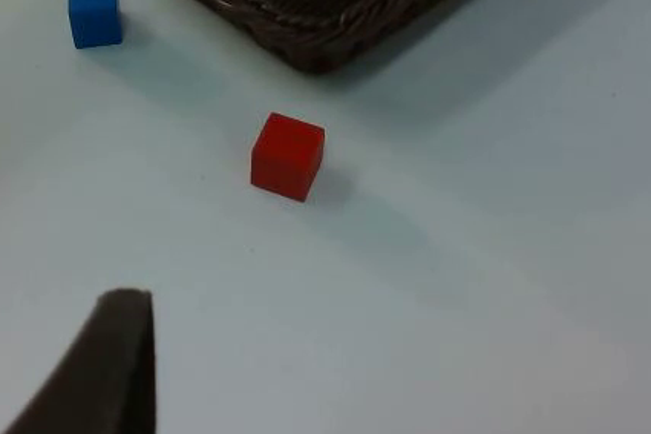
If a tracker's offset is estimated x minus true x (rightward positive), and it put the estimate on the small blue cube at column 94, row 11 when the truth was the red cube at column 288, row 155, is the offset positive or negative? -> Negative.
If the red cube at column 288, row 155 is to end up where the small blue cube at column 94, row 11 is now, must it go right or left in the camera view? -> Left.
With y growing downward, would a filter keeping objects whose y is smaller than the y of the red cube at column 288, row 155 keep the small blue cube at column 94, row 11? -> Yes.
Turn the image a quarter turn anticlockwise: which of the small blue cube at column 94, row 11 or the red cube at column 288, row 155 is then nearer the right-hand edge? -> The red cube.
